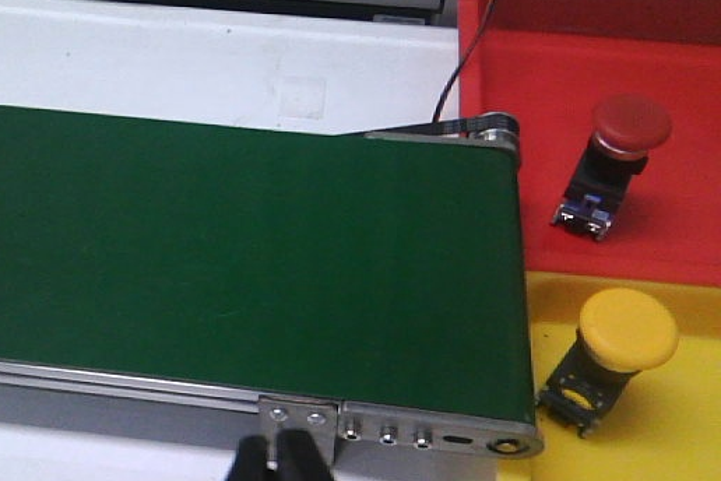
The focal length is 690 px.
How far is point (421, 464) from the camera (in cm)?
33.6
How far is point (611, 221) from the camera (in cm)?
38.5
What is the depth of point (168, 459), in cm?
34.2
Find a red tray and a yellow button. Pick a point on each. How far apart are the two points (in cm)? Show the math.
Red tray: at (563, 46), depth ~ 49.6 cm
Yellow button: at (629, 333), depth ~ 28.3 cm
Gap in the image plane ~ 20.4 cm
Depth gap = 49.6 - 28.3 = 21.3 cm
Total distance = sqrt(gap in the image plane**2 + depth gap**2) = sqrt(20.4**2 + 21.3**2) = 29.5 cm
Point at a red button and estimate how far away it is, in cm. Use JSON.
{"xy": [632, 123], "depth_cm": 34.7}
